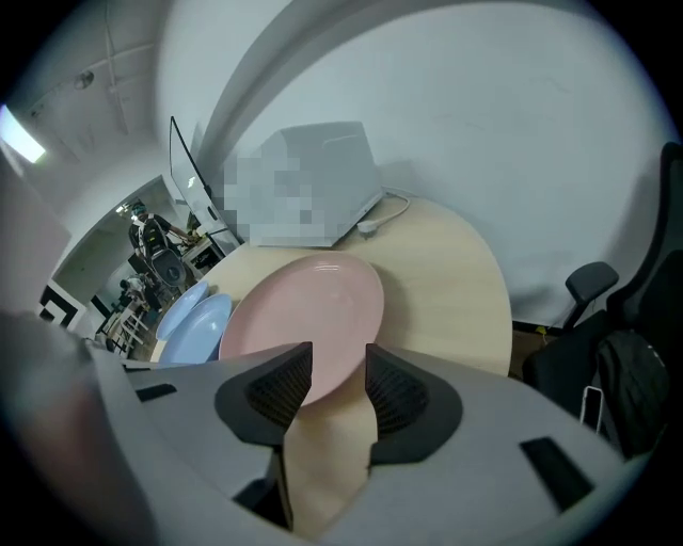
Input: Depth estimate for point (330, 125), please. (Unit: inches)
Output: Estimated at 11.2in.
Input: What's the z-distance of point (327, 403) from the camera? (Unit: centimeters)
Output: I'd estimate 13.0cm.
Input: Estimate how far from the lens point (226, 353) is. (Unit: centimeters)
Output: Estimated at 18.5cm.
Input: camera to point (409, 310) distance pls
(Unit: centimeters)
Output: It's about 18.1cm away.
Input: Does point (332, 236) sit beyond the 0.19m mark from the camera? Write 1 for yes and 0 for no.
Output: 1
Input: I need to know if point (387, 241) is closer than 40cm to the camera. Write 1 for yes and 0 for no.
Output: 1
